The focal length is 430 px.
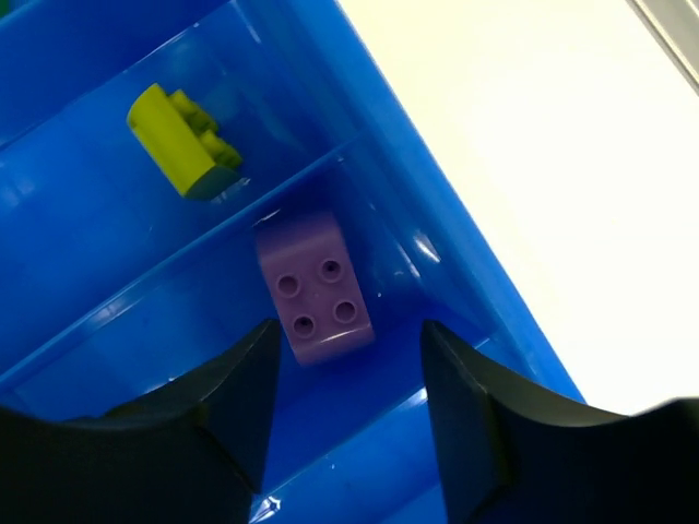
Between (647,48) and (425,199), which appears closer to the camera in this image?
(425,199)

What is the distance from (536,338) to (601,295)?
0.12 meters

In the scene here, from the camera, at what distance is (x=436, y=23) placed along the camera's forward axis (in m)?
0.19

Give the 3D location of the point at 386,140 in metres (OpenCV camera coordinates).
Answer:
(0.008, -0.034, 0.116)

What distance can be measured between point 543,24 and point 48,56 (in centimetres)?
20.5

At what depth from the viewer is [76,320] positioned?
0.19 metres

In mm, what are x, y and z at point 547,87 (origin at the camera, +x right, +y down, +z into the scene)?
(90, -85, 202)

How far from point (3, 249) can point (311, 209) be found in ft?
0.43

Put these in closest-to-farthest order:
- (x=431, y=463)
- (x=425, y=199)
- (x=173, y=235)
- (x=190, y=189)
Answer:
(x=425, y=199) < (x=190, y=189) < (x=173, y=235) < (x=431, y=463)

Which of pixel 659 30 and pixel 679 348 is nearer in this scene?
pixel 659 30

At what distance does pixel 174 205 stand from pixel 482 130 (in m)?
0.14

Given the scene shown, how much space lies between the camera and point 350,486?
212 millimetres

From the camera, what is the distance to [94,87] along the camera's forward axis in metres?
0.18

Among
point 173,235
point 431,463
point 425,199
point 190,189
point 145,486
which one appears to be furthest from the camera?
point 431,463

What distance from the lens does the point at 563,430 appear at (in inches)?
1.92

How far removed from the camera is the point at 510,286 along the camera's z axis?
127 mm

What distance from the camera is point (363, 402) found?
0.17 m

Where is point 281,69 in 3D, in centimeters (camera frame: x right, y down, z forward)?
(-3.3, -8.5, 18.3)

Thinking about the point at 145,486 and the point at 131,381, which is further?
the point at 131,381

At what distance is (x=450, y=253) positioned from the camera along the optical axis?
0.416ft

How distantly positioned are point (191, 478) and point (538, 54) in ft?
0.72

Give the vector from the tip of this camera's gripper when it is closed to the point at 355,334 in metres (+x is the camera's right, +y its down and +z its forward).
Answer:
(0.002, 0.004, 0.013)

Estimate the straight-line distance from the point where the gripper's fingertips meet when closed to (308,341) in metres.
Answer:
0.02

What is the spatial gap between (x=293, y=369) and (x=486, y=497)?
0.13 m

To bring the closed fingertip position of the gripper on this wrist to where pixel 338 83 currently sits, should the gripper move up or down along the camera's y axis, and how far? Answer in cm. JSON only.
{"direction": "up", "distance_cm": 7.2}

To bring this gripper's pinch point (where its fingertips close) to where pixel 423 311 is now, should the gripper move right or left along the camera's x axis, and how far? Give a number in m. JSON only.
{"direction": "right", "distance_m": 0.033}

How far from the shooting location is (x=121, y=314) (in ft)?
0.62
